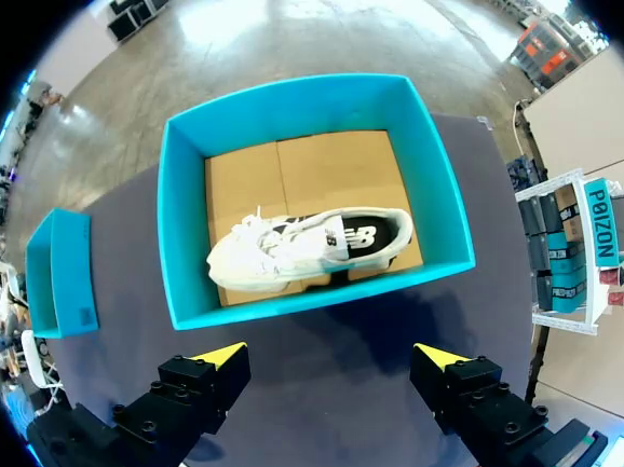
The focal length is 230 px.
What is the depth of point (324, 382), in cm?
36.1
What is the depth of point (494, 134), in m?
1.27
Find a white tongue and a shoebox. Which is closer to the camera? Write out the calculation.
White tongue: at (317, 242), depth ≈ 26.2 cm
Shoebox: at (314, 108), depth ≈ 29.6 cm
Comparison: 26.2 < 29.6
Closer: white tongue
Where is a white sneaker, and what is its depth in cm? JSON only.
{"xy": [267, 253], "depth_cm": 27.6}
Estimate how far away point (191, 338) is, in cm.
34.8
